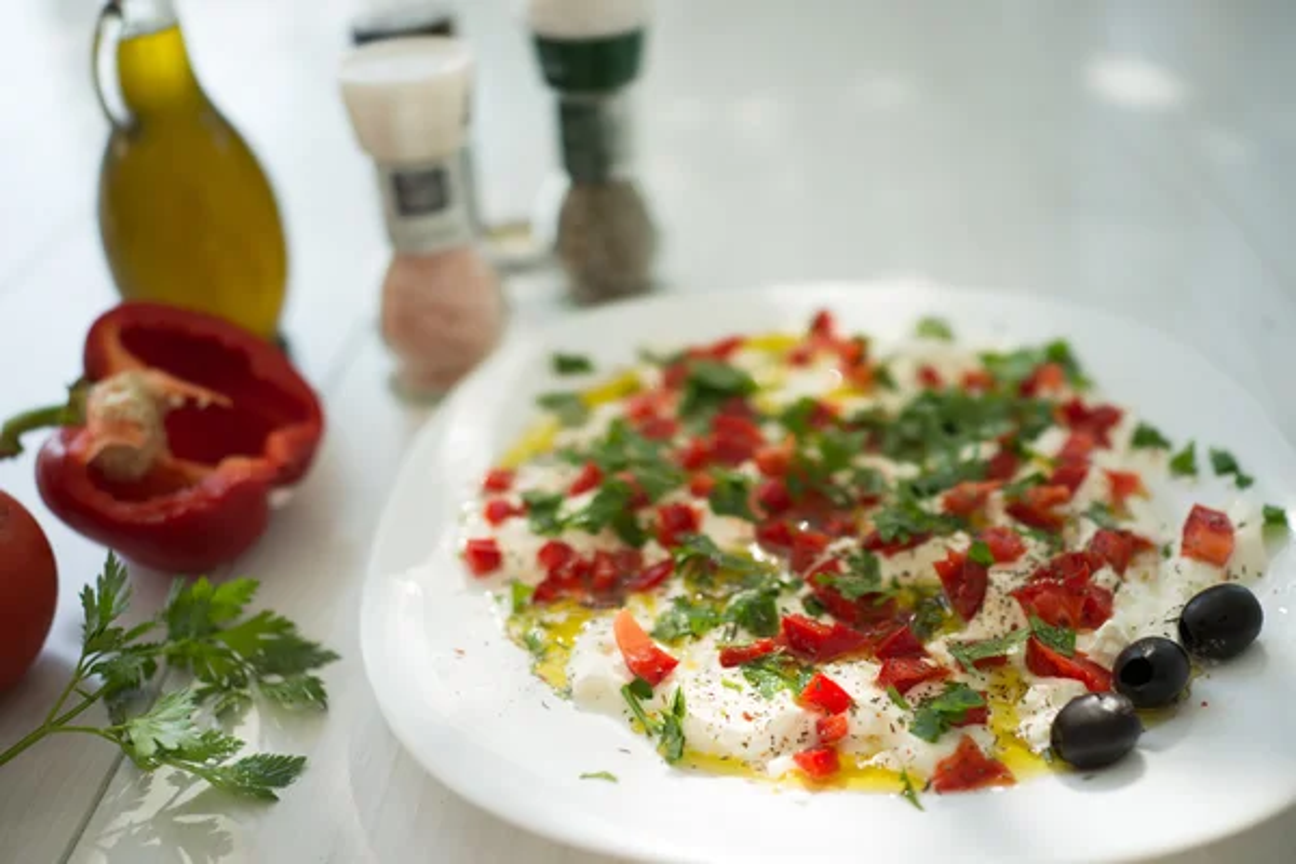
At its longest, the diced red pepper at [821, 640] measures roughly 22mm.
The black olive at [1096, 731] measures 17mm across.
The diced red pepper at [821, 640] is approximately 10mm in width.
The black olive at [1096, 731] appears at a camera distance of 464mm.
